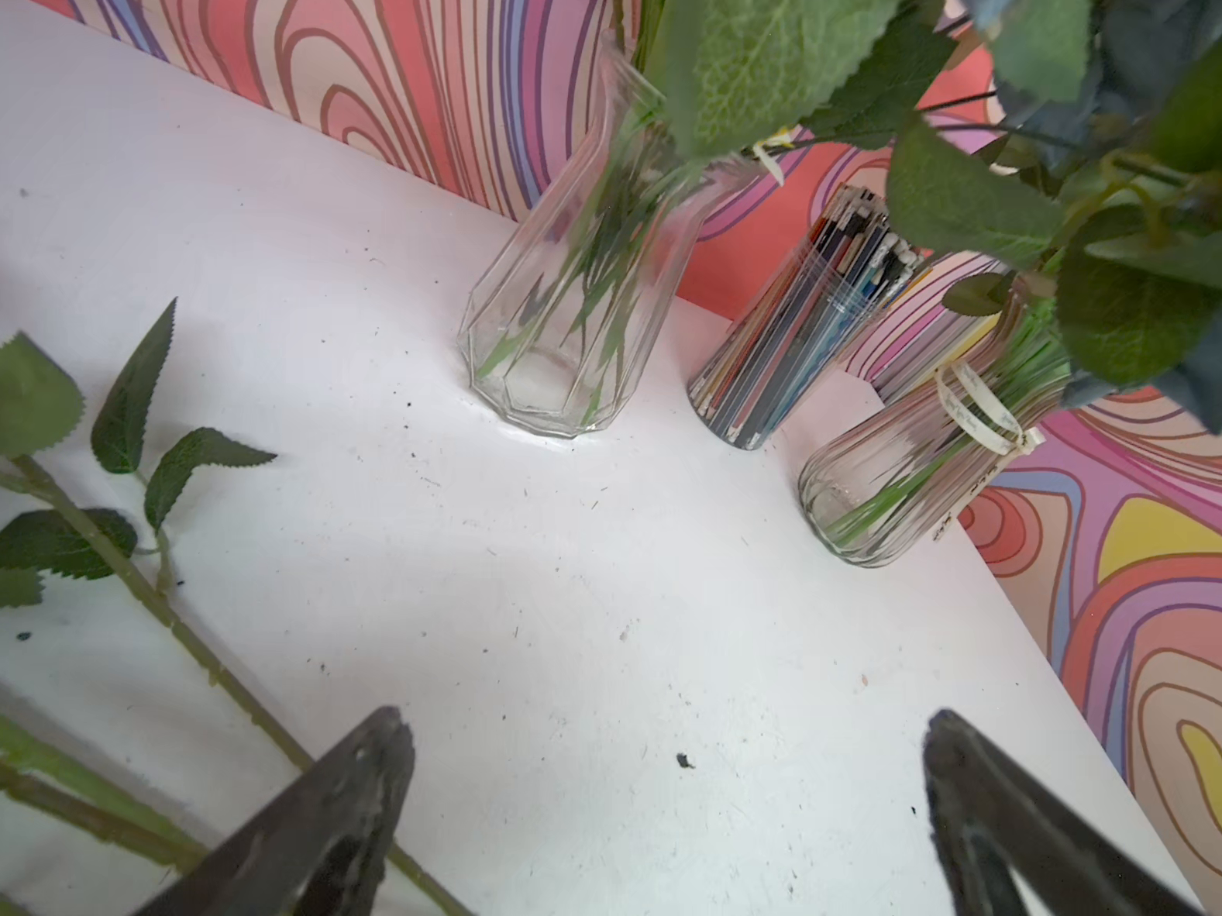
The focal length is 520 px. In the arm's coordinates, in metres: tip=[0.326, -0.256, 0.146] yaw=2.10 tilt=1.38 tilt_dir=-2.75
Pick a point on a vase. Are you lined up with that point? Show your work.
Vase: at (569, 304)
Spot straight below the gripper: (422, 892)
Error right in the picture ≈ -0.024 m (measured parallel to the ground, though from here the point appears right of the landing spot)
Error up in the picture ≈ 0.215 m
Picture right, in the arm's axes = (cos(yaw), sin(yaw)) = (cos(2.10), sin(2.10)) = (-0.505, 0.863)
Picture up, in the arm's axes = (-sin(yaw), cos(yaw)) = (-0.863, -0.505)
Move = error right × picture right + error up × picture up = -0.024 × (-0.505, 0.863) + 0.215 × (-0.863, -0.505) = (-0.173, -0.129) m
Target = tip + move = (0.326, -0.256) + (-0.173, -0.129) = (0.153, -0.385) m
Distance to move = √((-0.173)² + (-0.129)²) = 0.216 m
Lined up (within 0.02 m)? 0.216 ≥ 0.02, so no
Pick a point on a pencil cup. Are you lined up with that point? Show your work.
Pencil cup: at (817, 304)
Spot straight below the gripper: (422, 892)
Error right in the picture ≈ 0.130 m
Error up in the picture ≈ 0.295 m
Picture right, in the arm's axes = (cos(yaw), sin(yaw)) = (cos(2.10), sin(2.10)) = (-0.505, 0.863)
Picture up, in the arm's axes = (-sin(yaw), cos(yaw)) = (-0.863, -0.505)
Move = error right × picture right + error up × picture up = 0.130 × (-0.505, 0.863) + 0.295 × (-0.863, -0.505) = (-0.320, -0.037) m
Target = tip + move = (0.326, -0.256) + (-0.320, -0.037) = (0.006, -0.293) m
Distance to move = √((-0.320)² + (-0.037)²) = 0.322 m
Lined up (within 0.02 m)? 0.322 ≥ 0.02, so no
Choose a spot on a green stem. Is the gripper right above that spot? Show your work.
Green stem: at (170, 852)
Spot straight below the gripper: (422, 892)
Error right in the picture ≈ -0.068 m
Error up in the picture ≈ 0.000 m
Picture right, in the arm's axes = (cos(yaw), sin(yaw)) = (cos(2.10), sin(2.10)) = (-0.505, 0.863)
Picture up, in the arm's axes = (-sin(yaw), cos(yaw)) = (-0.863, -0.505)
Move = error right × picture right + error up × picture up = -0.068 × (-0.505, 0.863) + 0.000 × (-0.863, -0.505) = (0.034, -0.059) m
Target = tip + move = (0.326, -0.256) + (0.034, -0.059) = (0.360, -0.315) m
Distance to move = √(0.034² + (-0.059)²) = 0.068 m
Lined up (within 0.02 m)? 0.068 ≥ 0.02, so no
